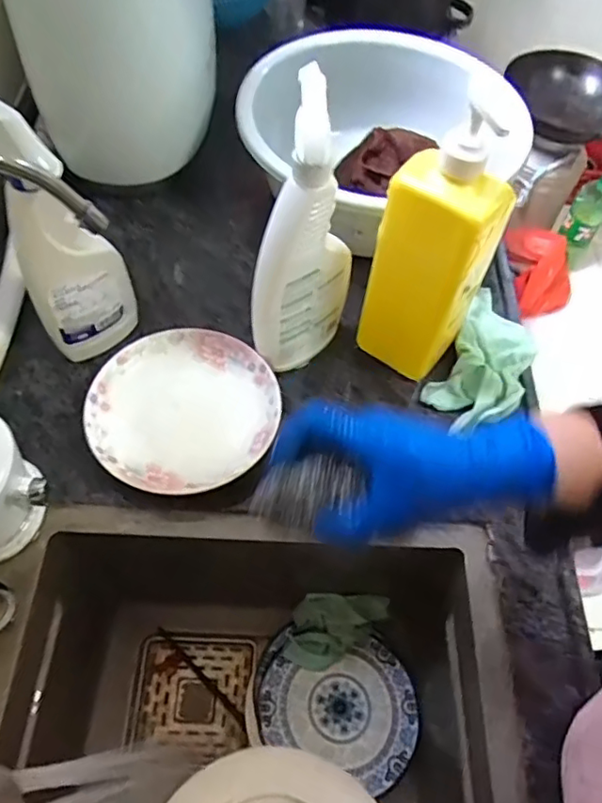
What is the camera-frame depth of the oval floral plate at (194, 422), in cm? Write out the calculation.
Edge pixels: (82, 413), (281, 413)
Physical size across the line of sight ≈ 18.8 cm
Size in pixels = 281 - 82 = 199 px
Focal length ≈ 590 px
Depth = focal length · physical size / size in pixels = 590 · 18.8 / 199 = 55.7 cm
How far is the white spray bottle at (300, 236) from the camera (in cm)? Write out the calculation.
Edge pixels: (325, 76), (277, 372)
Physical size across the line of sight ≈ 25.8 cm
Size in pixels = √((325 - 277)² + (372 - 76)²) = 300 px
Depth = focal length · physical size / size in pixels = 590 · 25.8 / 300 = 50.7 cm
